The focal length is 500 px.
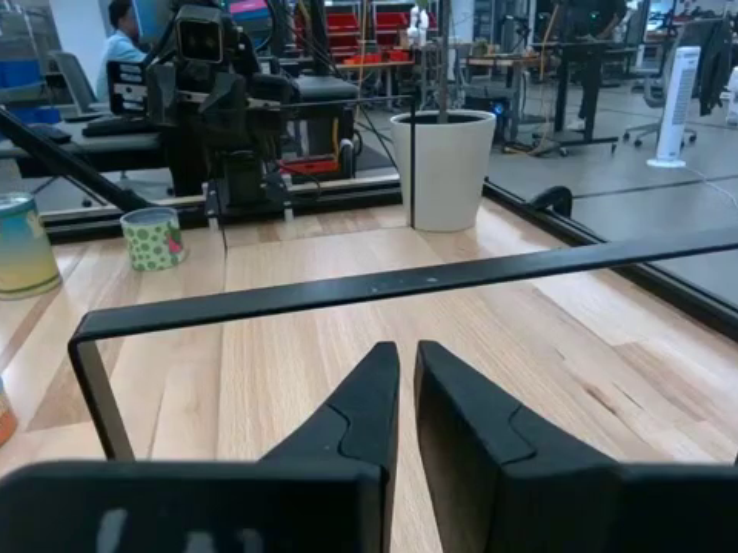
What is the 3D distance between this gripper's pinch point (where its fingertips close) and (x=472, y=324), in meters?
0.346

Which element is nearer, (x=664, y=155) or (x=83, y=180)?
(x=83, y=180)

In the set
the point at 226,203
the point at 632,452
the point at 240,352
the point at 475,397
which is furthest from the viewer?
the point at 226,203

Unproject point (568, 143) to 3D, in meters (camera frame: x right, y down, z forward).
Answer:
(1.799, -1.203, 4.560)

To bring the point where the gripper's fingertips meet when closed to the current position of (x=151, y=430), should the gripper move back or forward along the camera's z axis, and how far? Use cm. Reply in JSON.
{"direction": "forward", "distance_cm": 22.9}

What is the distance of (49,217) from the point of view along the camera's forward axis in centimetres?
71.8

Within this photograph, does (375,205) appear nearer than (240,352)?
No

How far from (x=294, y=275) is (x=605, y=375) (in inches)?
12.71

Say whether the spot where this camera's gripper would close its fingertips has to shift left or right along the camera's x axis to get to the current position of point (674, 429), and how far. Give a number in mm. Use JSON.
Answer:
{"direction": "right", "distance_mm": 186}

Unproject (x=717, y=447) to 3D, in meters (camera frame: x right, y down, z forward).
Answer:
(0.212, 0.104, 0.306)

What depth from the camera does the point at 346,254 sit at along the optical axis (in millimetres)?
602

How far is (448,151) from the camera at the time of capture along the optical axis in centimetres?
61.7

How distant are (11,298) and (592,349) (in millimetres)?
579

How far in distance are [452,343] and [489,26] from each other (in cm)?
406.1

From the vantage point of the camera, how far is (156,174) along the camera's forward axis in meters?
1.128

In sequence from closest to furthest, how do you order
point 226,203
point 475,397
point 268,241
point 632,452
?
point 475,397
point 632,452
point 268,241
point 226,203

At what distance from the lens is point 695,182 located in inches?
148.41

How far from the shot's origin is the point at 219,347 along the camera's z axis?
0.430m

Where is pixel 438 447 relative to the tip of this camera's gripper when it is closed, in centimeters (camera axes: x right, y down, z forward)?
(0.3, 0.8, -2.9)

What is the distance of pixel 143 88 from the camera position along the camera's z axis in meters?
0.523

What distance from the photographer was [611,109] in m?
4.877

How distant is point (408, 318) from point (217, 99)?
11.29 inches

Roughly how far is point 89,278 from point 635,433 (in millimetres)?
562

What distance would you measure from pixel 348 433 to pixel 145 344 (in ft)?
1.378

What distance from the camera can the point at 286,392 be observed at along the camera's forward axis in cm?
36.9

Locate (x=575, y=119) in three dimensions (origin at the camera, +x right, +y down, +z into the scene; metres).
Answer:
(1.908, -1.455, 4.654)

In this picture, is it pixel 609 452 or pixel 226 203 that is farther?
pixel 226 203
